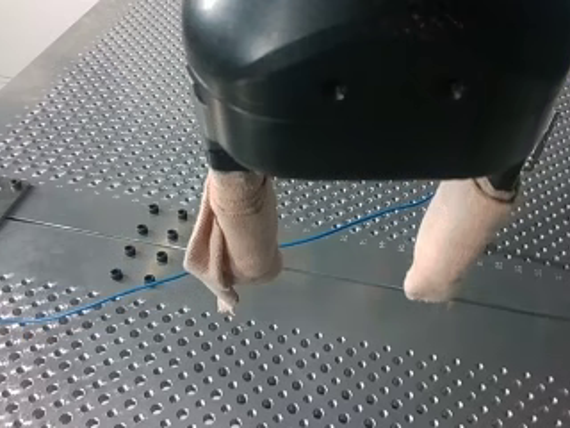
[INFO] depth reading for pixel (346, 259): 532 millimetres.
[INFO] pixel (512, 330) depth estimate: 480 millimetres.
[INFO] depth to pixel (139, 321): 464 millimetres.
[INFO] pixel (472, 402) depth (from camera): 425 millimetres.
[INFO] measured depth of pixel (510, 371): 448 millimetres.
